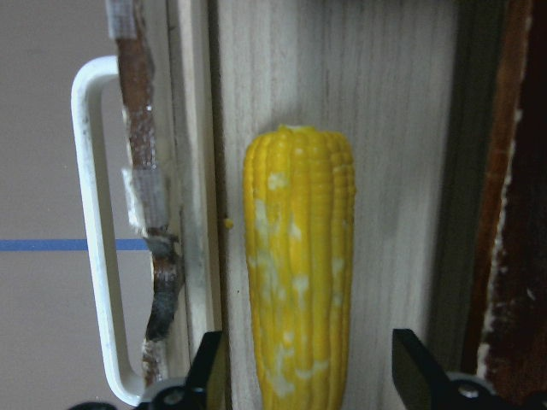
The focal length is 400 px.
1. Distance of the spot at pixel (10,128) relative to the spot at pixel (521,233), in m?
0.350
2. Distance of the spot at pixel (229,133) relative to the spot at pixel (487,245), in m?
0.125
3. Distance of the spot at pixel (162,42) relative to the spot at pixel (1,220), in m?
0.275
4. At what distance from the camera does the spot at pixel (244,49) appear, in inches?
7.4
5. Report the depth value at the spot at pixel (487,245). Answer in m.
0.123
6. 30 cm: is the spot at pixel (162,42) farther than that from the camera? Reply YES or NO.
NO
